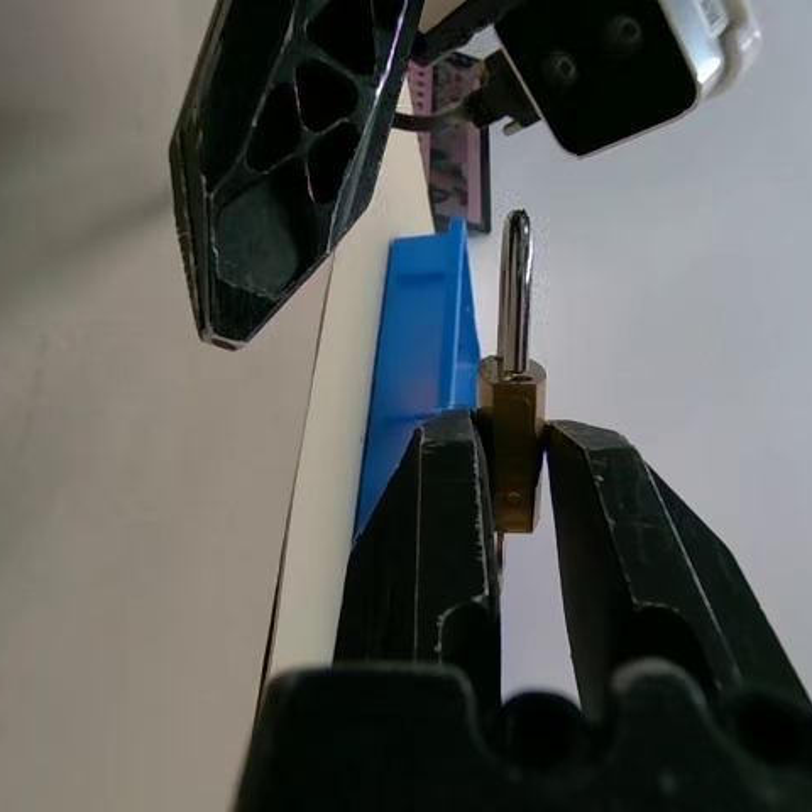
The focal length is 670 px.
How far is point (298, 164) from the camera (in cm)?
9.3
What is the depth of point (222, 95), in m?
0.085
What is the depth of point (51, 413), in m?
0.167
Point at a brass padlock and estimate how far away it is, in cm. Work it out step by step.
Pixel: (515, 427)
Edge pixels: (512, 212), (512, 533)
Apparent span = 533 − 212 = 321 px
True span ≈ 5.2 cm
Distance from the camera = focal length × true span ÷ apparent span = 670 × 5.2 ÷ 321 = 10.9 cm
